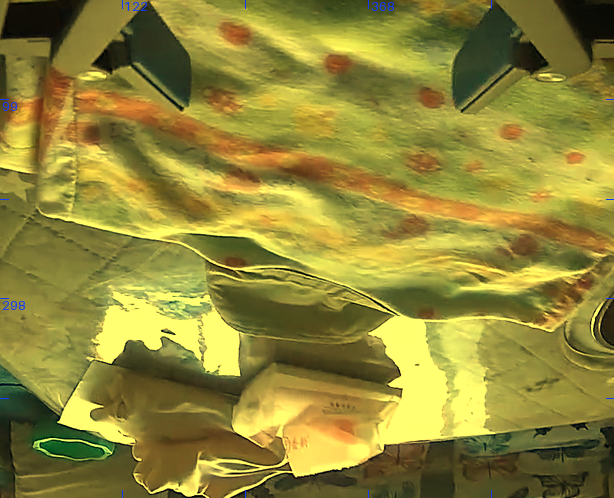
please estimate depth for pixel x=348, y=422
411 mm
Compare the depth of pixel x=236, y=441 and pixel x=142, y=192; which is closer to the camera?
pixel x=142, y=192
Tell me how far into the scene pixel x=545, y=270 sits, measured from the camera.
267 mm
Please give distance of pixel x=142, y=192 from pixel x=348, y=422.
272 mm
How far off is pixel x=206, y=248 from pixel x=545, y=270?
174 mm
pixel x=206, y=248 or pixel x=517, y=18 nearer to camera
pixel x=517, y=18
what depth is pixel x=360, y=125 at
188 mm
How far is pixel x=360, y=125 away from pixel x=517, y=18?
120 mm
